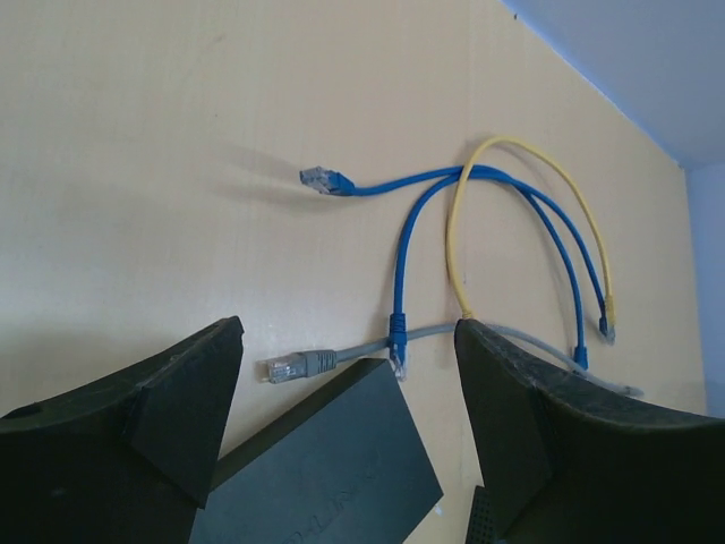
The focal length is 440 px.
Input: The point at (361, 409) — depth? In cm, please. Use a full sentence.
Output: Seen from the camera, the point at (361, 409) lies at a depth of 24.7 centimetres.
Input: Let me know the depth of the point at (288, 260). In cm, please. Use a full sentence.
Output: The distance between the lens and the point at (288, 260) is 25.6 centimetres.
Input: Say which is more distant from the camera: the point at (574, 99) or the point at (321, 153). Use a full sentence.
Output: When the point at (574, 99) and the point at (321, 153) are compared by camera distance, the farther is the point at (574, 99).
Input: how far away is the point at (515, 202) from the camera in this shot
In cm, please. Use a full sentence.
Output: From where the picture was taken, the point at (515, 202) is about 41.5 centimetres away.
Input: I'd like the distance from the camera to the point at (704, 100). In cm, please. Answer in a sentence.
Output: The distance between the camera and the point at (704, 100) comes out to 59.9 centimetres.
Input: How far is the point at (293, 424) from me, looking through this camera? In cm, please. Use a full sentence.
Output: Looking through the camera, the point at (293, 424) is about 22.6 centimetres away.
